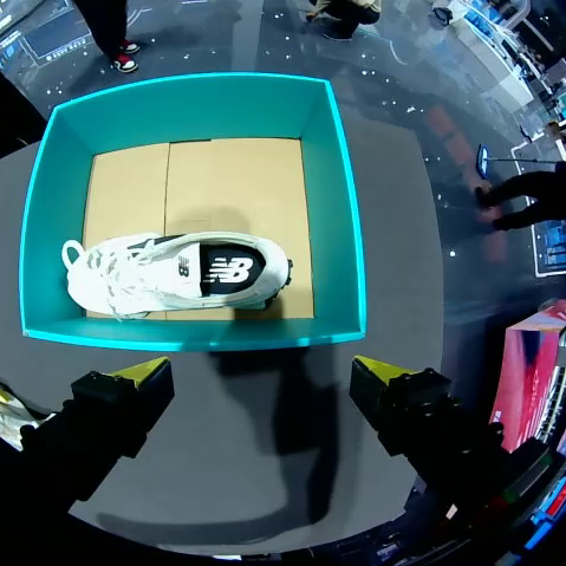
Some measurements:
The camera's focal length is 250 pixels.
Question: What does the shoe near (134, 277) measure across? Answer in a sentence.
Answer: I'd estimate 2.8 inches.

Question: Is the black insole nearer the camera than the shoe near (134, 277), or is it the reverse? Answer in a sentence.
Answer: The shoe is closest.

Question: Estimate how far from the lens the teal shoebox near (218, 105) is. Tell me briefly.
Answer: Estimated at 10.9 inches.

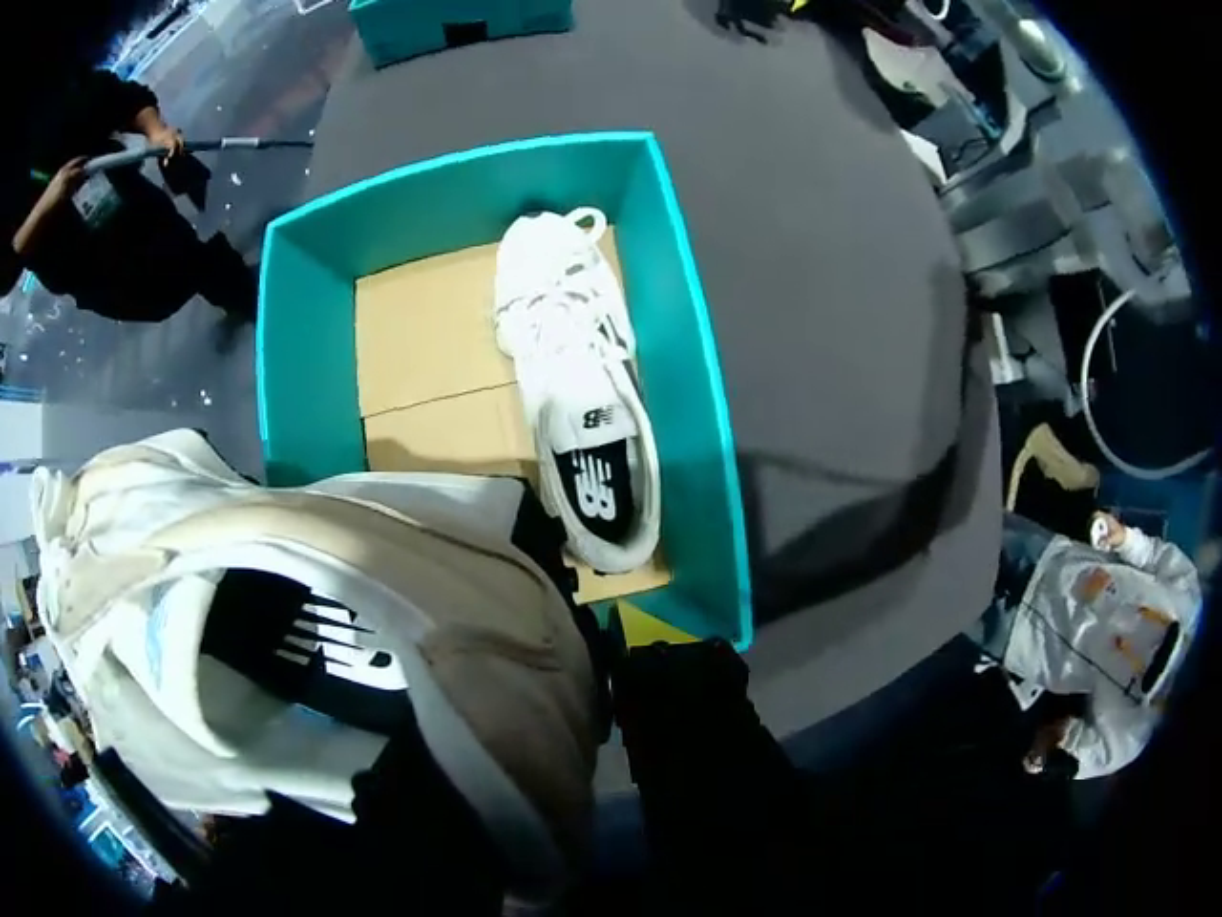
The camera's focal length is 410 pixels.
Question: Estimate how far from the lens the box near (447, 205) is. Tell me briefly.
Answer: Estimated at 10.3 inches.

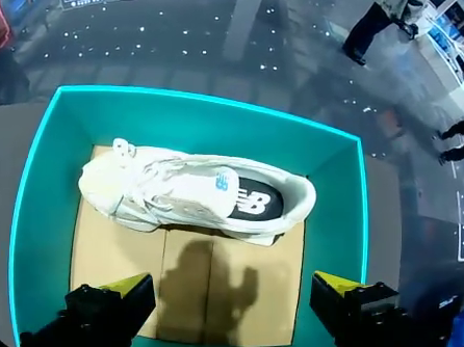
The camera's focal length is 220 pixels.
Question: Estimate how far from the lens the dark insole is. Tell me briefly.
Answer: Estimated at 11.2 inches.

